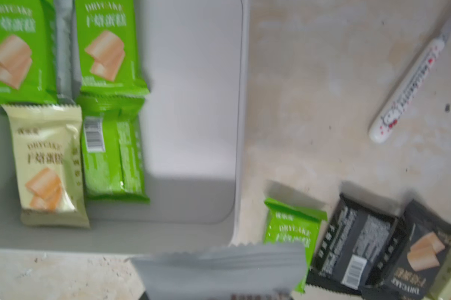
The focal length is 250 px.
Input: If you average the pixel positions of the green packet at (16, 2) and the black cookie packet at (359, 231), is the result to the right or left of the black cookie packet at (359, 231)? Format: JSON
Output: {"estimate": "left"}
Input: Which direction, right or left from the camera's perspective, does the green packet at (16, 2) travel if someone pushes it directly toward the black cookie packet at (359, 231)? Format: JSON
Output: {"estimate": "right"}
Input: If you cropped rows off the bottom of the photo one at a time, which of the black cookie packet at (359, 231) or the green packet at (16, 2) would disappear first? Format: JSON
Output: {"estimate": "the black cookie packet"}
